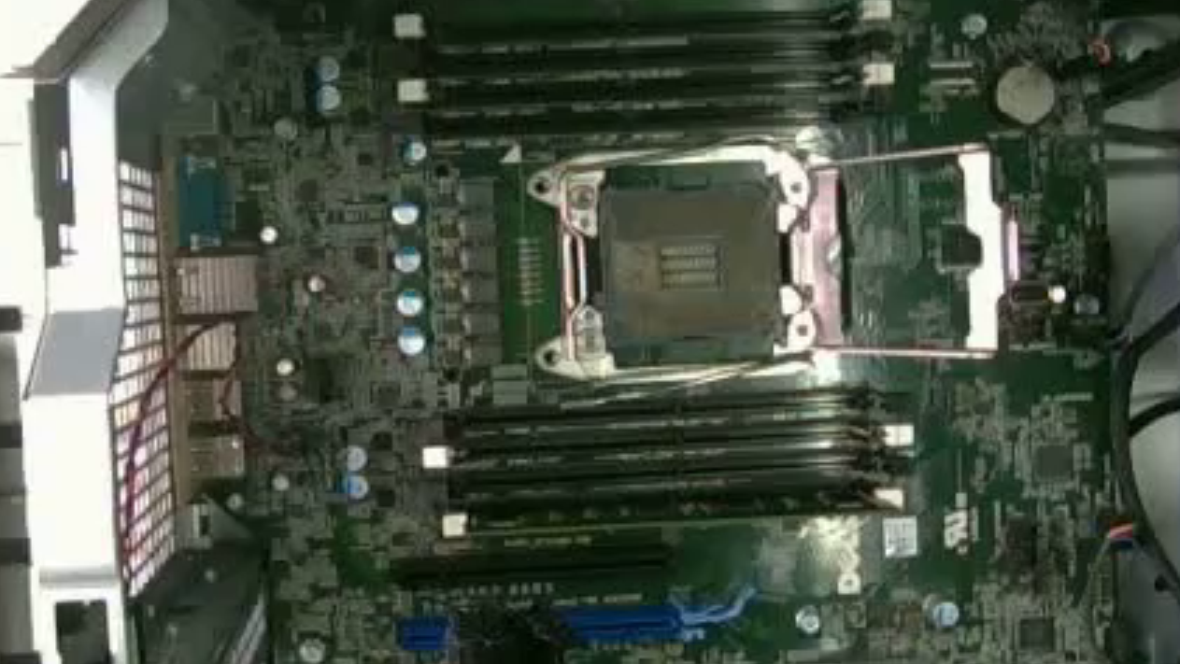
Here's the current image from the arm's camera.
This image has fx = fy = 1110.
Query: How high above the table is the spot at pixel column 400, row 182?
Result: 17 mm.
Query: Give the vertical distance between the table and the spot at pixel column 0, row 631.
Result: 0 mm.
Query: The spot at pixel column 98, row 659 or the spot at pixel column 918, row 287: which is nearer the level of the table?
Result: The spot at pixel column 918, row 287.
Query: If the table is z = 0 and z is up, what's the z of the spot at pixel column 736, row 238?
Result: 19 mm.
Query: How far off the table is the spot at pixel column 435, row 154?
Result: 17 mm.
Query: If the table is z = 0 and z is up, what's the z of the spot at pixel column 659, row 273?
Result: 18 mm.
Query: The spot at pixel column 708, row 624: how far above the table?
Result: 20 mm.
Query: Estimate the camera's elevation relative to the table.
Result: 376 mm.
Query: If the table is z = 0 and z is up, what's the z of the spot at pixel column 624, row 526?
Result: 17 mm.
